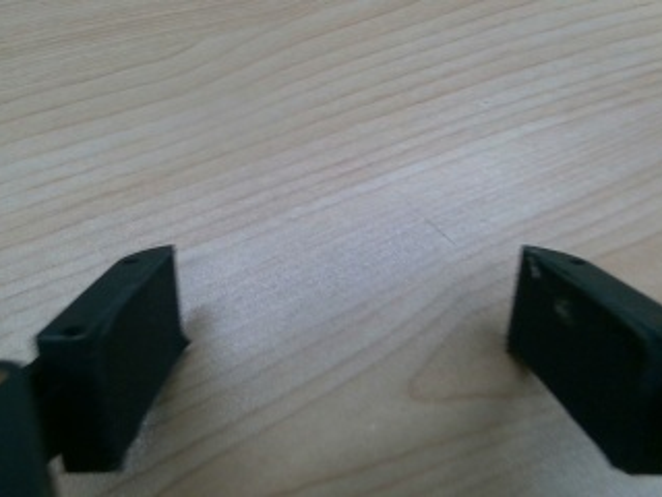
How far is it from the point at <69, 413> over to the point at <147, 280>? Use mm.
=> around 24 mm
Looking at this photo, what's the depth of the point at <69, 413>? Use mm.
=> around 63 mm
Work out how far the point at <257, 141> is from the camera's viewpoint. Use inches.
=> around 5.1 in
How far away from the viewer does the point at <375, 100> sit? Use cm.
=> around 14.1 cm
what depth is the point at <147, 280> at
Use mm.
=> around 76 mm
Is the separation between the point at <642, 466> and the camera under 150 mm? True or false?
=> true
